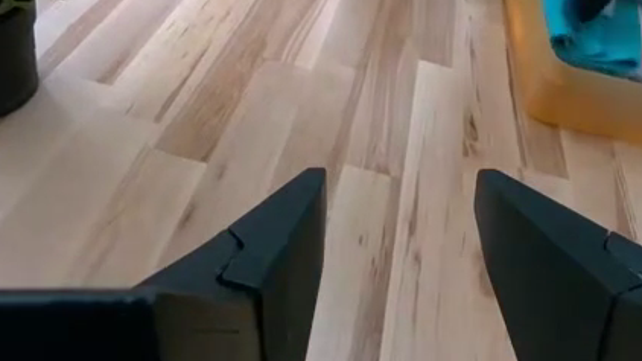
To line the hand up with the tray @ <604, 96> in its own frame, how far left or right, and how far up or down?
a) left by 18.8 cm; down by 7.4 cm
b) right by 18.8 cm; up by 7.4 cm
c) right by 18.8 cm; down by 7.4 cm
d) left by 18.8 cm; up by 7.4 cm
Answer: c
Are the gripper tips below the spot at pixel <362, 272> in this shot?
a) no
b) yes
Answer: a
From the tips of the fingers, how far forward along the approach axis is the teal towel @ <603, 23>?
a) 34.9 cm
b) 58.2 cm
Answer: a
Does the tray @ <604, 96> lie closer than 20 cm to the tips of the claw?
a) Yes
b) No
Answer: b
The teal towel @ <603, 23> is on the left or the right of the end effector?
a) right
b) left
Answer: a
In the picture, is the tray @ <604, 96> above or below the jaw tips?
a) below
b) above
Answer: b
